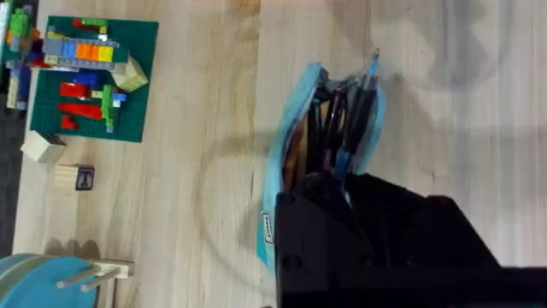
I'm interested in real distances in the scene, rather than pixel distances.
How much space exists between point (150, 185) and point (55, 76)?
0.198 meters

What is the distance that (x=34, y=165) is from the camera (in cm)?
41.5

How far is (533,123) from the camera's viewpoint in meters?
0.349

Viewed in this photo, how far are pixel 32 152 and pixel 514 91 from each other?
1.896ft

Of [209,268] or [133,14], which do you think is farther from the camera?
[133,14]

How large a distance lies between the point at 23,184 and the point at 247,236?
31.0 centimetres

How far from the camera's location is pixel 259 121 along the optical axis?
38.4cm

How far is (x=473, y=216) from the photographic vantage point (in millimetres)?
348

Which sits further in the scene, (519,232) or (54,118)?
(54,118)

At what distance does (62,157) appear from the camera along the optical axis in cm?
41.1

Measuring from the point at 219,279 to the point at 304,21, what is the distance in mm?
333

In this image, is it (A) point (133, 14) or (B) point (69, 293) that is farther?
(A) point (133, 14)

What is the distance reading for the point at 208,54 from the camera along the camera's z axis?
1.310ft

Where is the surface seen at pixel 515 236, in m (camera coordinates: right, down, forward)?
(0.269, 0.087, 0.341)

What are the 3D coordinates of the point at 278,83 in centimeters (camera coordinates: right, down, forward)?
(0.9, -9.1, 38.6)

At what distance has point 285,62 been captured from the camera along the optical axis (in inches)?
15.23

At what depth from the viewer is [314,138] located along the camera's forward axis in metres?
0.340
